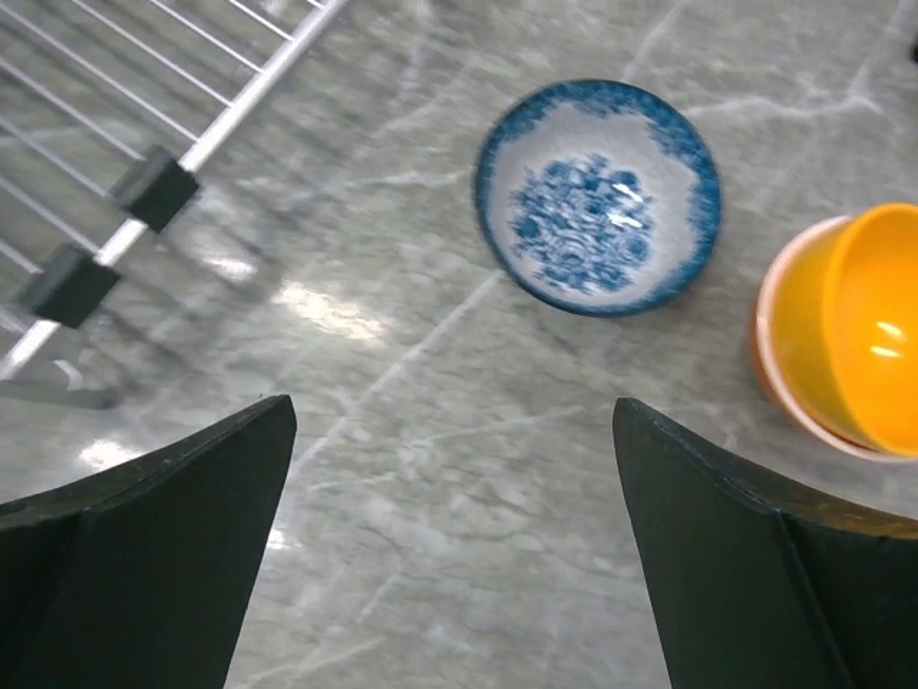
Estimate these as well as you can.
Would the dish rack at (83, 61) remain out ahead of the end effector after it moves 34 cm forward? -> no
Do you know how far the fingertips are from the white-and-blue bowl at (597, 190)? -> approximately 20.6 cm
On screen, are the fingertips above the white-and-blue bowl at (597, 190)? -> no
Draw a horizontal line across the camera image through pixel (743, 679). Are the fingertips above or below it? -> above
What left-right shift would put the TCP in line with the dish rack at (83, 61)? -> left by 22.1 cm
